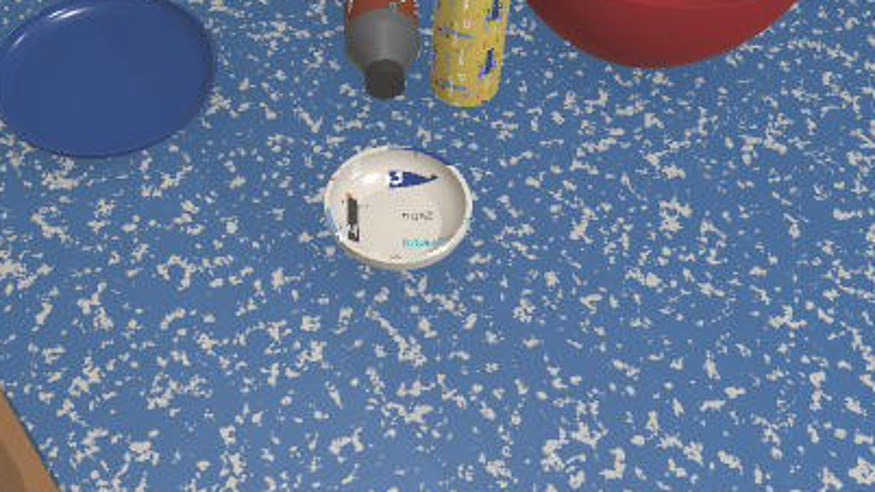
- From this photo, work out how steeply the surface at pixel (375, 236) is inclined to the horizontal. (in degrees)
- 0°.
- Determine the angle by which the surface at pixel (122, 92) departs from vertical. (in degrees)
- 90°.
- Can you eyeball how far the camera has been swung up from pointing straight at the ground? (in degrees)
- 35°.
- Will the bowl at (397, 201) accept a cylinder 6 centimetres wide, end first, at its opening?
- Yes.
